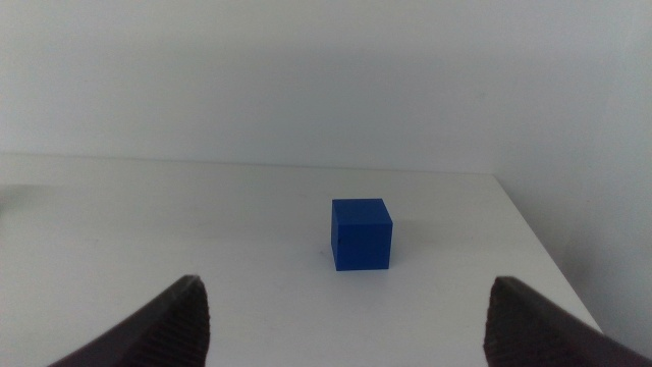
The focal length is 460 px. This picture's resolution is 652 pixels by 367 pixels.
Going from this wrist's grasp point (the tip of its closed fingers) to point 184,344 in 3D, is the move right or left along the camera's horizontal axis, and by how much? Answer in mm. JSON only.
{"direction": "left", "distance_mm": 37}

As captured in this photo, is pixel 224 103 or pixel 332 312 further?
pixel 224 103

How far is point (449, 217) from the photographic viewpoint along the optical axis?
0.536 meters

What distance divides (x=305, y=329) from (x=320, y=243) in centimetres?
13.1

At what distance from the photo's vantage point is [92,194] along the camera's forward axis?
1.873 feet

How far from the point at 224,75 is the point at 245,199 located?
178 mm

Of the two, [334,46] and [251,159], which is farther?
[251,159]

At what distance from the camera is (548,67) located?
1.941 ft

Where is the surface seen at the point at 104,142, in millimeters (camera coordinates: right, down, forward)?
(-314, -64, 676)

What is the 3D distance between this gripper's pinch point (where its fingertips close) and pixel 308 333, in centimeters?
25.0

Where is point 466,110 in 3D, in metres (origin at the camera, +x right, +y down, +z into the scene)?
(0.198, -0.101, 0.621)

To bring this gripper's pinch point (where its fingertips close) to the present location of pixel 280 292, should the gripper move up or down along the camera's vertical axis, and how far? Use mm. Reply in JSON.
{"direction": "down", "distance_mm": 61}

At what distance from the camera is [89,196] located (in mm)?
568

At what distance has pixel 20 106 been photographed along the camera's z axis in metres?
0.661

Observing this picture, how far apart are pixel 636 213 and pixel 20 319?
63.5cm

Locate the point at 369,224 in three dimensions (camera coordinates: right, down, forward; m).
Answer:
(0.045, 0.035, 0.410)

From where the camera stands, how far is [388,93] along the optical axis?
2.031 feet

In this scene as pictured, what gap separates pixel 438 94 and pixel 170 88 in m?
0.364

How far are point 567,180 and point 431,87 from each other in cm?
24.0

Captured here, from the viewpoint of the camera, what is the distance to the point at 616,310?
1.853ft

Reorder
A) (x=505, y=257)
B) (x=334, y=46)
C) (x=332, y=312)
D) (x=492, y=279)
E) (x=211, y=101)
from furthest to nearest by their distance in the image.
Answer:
(x=211, y=101) > (x=334, y=46) > (x=505, y=257) > (x=492, y=279) > (x=332, y=312)

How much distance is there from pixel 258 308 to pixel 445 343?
150 millimetres

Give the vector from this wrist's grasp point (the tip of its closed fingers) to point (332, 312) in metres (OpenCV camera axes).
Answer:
(0.004, 0.072, 0.260)

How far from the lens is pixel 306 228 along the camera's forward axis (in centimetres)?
50.4

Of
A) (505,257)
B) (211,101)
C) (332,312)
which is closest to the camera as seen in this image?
(332,312)

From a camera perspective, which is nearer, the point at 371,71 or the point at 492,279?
the point at 492,279

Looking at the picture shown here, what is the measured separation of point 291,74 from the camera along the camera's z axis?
618 millimetres
